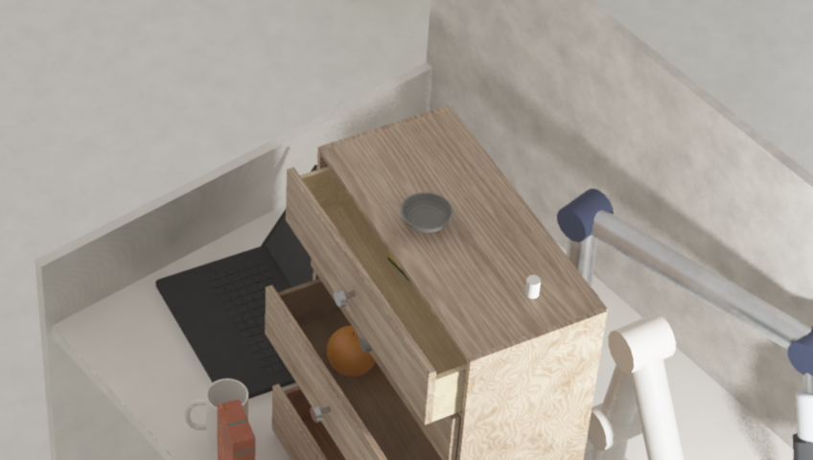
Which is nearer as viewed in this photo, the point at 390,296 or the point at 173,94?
the point at 390,296

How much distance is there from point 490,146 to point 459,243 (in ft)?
3.165

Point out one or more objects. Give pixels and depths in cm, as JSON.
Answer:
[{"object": "bowl", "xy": [427, 212], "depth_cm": 374.4}]

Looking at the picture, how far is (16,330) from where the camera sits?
18.354 ft

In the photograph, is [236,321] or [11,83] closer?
[236,321]

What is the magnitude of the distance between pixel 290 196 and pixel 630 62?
69.1 centimetres

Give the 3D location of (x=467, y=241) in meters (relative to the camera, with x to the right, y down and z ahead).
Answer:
(0.091, 0.017, 3.711)

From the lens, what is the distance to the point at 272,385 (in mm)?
4315

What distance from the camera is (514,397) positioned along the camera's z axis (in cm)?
365.8

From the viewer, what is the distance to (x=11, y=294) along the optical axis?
5669 mm

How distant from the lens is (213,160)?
6.011 m

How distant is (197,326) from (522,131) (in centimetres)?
69.7

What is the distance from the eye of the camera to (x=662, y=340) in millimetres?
3896

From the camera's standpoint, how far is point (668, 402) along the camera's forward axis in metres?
3.934

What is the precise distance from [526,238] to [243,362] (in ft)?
2.663

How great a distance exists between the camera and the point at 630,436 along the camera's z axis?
409.0 cm

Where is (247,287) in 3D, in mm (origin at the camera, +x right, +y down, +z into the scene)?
(-287, 105, 4473)

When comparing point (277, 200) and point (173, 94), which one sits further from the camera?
point (173, 94)
